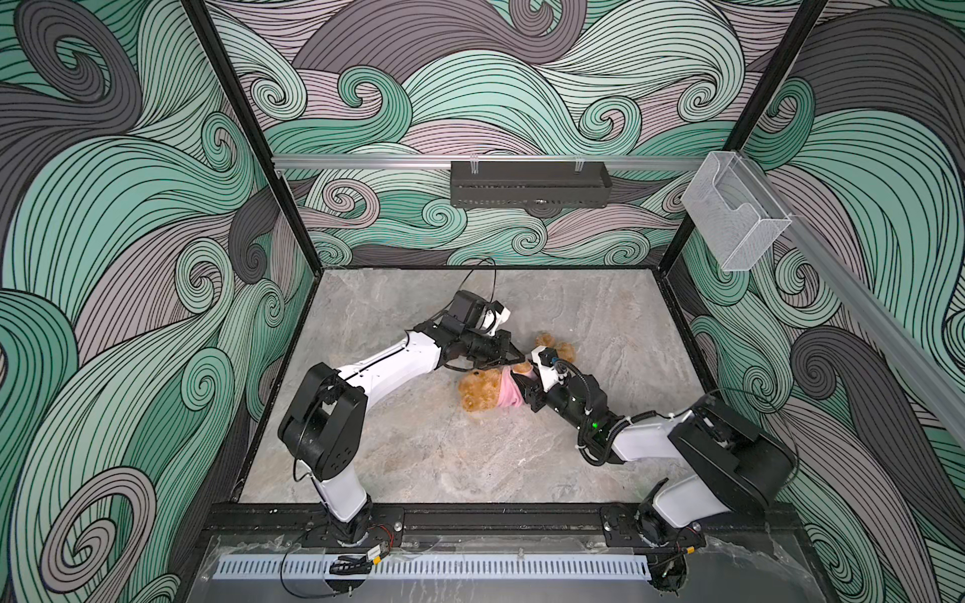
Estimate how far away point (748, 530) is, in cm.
75.0
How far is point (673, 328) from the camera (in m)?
1.073
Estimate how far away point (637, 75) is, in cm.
83.3
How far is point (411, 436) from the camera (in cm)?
87.4
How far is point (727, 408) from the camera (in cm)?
49.7
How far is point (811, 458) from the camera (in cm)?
73.7
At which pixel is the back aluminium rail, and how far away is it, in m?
(280, 163), 0.963 m
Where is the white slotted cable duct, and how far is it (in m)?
(634, 566), 0.708 m
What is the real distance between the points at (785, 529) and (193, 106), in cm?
148.9
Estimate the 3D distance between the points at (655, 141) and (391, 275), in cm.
85.9
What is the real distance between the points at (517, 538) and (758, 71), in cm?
113.3
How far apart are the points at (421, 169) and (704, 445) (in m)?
0.887
